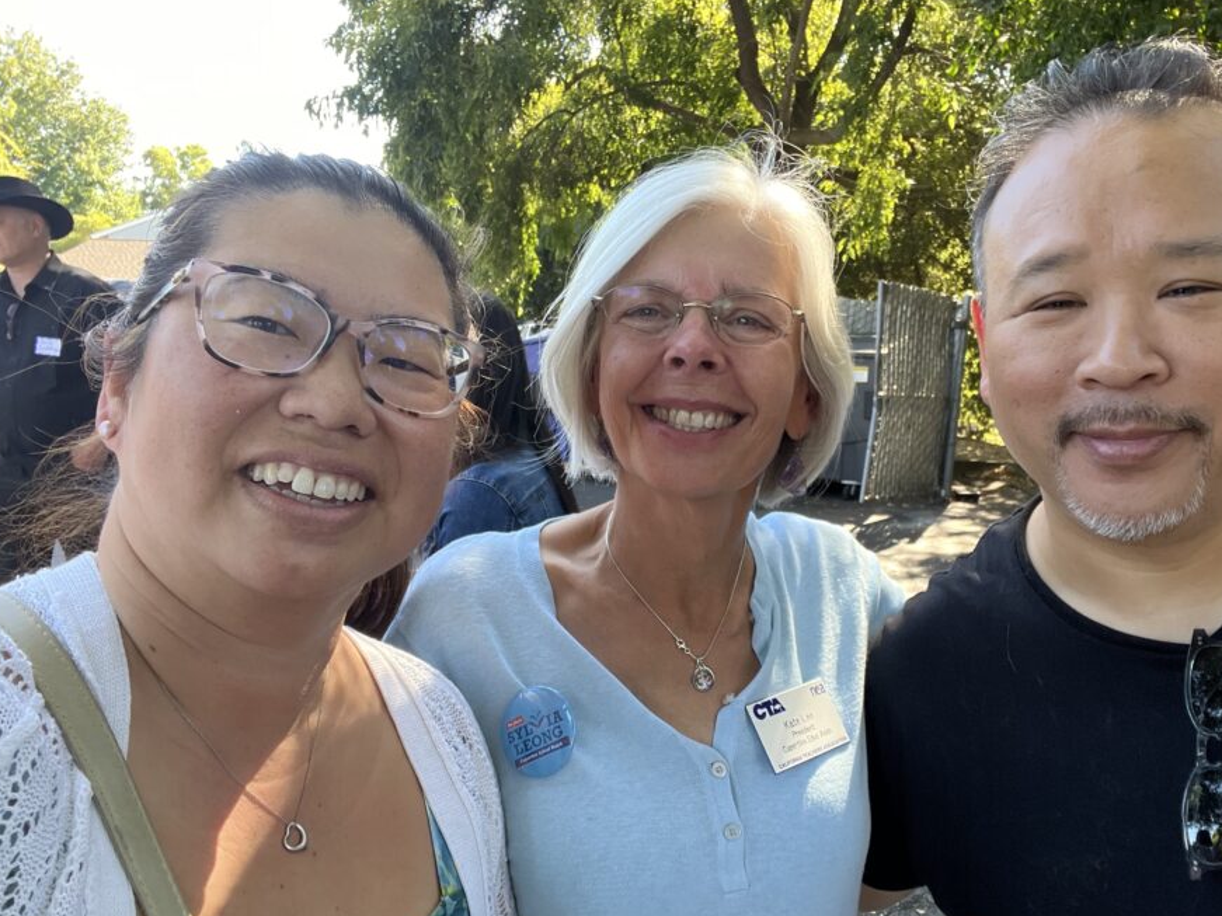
Q1. I'm trying to figure out if the cta name badge seen at (x=799, y=725) or the silver necklace seen at (x=286, y=825) is closer to the camera. Which?
A. the cta name badge
B. the silver necklace
A1. B

Q2. I'm trying to figure out if the black sunglasses hanging on shirt seen at (x=1217, y=783) or the surface at (x=580, y=648) is closer to the camera. Which?
A. the surface at (x=580, y=648)
B. the black sunglasses hanging on shirt seen at (x=1217, y=783)
A2. B

Q3. What is the depth value of the blue campaign button seen at (x=538, y=731)?
A. 14.3 inches
B. 151.1 inches
C. 31.4 inches
D. 68.9 inches
A3. C

Q4. The surface at (x=507, y=655) — depth?
A. 59.4 inches
B. 33.0 inches
A4. B

